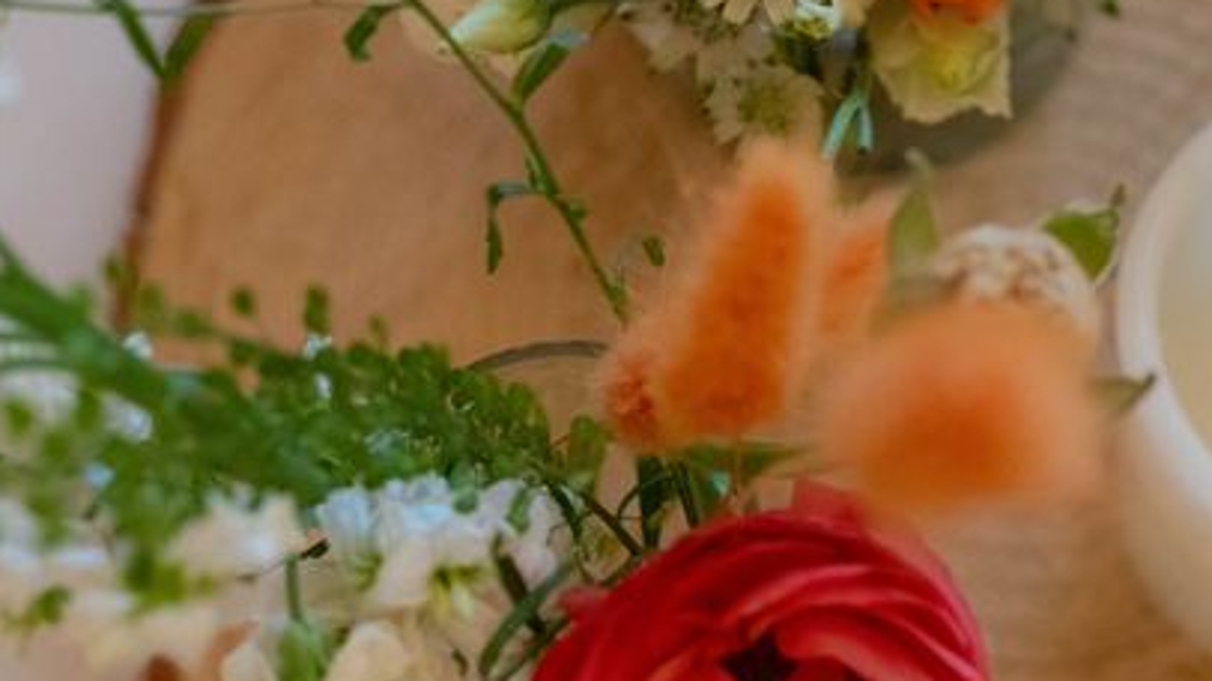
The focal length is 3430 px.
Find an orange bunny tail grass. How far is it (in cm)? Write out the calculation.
Position in the image: (747, 300)
Endpoints: (700, 437), (798, 147)
Apparent size = sqrt((798 - 700)**2 + (437 - 147)**2) = 306 px
True size ~ 3.2 cm
Distance = focal length * true size / apparent size = 3430 * 3.2 / 306 = 35.9 cm
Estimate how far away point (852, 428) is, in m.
0.352
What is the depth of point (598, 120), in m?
0.548
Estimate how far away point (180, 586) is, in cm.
34.4
